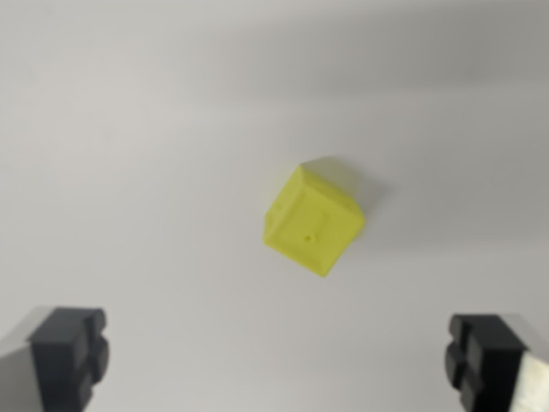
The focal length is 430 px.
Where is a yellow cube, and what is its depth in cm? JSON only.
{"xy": [313, 219], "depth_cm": 30.3}
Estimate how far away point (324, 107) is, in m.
0.331
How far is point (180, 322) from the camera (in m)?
0.389
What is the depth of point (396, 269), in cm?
37.7
